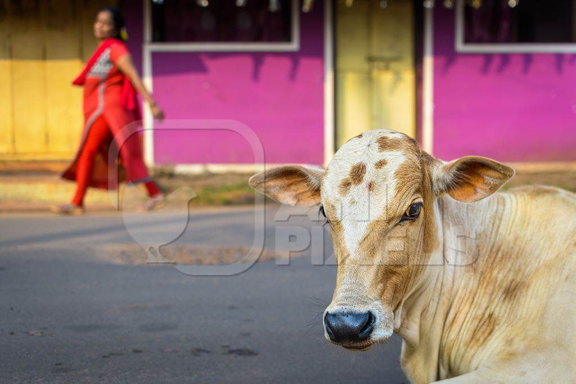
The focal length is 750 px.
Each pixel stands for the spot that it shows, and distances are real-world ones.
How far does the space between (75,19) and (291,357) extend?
9.07 m

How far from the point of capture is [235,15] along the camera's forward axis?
11.6 m

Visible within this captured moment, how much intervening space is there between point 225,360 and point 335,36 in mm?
8811

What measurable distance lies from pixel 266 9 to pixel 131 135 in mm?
4275

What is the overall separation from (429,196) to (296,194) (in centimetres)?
68

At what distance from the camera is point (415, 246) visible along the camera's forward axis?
10.0 feet

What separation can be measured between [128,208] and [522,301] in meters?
6.46

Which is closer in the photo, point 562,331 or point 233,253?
point 562,331

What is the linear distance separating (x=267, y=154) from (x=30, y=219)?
15.0 ft

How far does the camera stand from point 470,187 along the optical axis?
317 centimetres

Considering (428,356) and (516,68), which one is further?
(516,68)

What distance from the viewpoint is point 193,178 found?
1102 cm

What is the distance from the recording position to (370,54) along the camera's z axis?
12008 millimetres

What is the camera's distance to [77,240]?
690 centimetres

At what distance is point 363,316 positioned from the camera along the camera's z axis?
2652 millimetres

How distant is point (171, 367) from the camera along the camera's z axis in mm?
3693

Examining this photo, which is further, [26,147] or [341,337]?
[26,147]

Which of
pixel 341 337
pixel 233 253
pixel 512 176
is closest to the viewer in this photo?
pixel 341 337

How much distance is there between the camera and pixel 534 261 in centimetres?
319

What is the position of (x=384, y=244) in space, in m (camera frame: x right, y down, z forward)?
(0.38, 0.21, 2.93)

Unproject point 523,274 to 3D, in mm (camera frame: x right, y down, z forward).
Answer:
(1004, 350, 3184)

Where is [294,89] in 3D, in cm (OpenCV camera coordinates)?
(10, -162, 1179)

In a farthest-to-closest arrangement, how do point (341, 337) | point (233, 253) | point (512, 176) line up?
1. point (233, 253)
2. point (512, 176)
3. point (341, 337)
